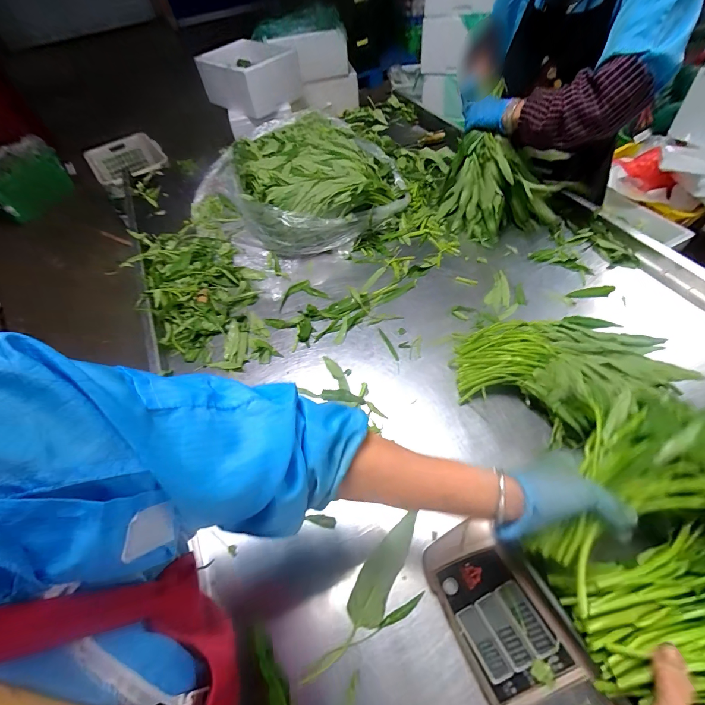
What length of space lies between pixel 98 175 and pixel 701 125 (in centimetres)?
292.5

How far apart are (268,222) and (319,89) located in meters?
1.843

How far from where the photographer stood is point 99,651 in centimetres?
18.3

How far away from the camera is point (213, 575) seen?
52.5 cm

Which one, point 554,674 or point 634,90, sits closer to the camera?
point 554,674

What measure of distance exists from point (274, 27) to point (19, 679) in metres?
2.885

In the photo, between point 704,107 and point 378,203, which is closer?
point 378,203

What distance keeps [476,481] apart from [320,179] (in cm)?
79.8

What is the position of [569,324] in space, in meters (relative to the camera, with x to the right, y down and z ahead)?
(0.428, -0.055, 0.694)

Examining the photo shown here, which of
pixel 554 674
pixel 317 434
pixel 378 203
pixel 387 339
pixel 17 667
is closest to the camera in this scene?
pixel 17 667

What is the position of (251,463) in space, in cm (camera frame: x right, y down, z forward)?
(-7.4, 8.0, 25.5)

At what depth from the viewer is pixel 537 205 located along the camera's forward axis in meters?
0.826

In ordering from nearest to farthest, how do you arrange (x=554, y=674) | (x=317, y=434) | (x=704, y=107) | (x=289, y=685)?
(x=317, y=434) < (x=554, y=674) < (x=289, y=685) < (x=704, y=107)

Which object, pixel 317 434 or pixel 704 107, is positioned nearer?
pixel 317 434

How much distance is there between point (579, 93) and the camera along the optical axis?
0.658 metres

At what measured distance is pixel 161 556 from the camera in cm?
21.5

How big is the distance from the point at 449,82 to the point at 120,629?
2690 mm

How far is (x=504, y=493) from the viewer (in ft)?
1.065

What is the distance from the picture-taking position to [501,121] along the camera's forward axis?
79.6 centimetres

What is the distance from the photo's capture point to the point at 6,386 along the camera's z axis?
164 millimetres

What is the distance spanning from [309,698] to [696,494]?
1.569 feet

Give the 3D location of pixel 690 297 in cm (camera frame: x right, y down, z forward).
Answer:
(70.0, -11.4, 72.9)

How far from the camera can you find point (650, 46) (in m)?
0.578
